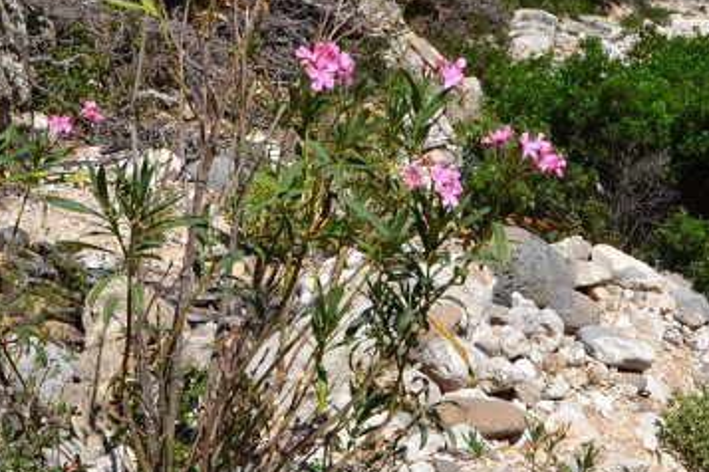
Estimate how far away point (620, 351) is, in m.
5.24
